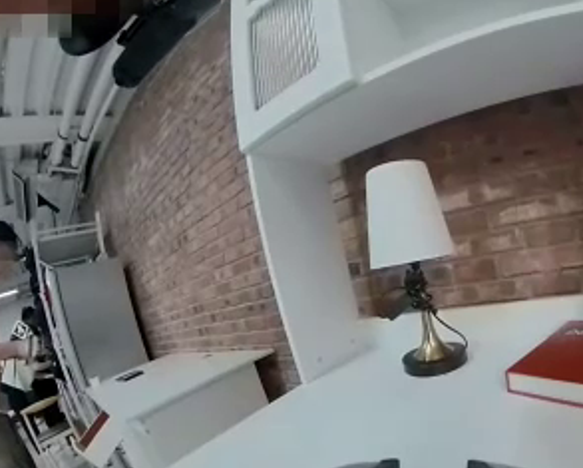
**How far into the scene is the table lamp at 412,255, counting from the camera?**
0.451 m

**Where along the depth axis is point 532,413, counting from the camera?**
0.231 m

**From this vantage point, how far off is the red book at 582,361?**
0.240 m

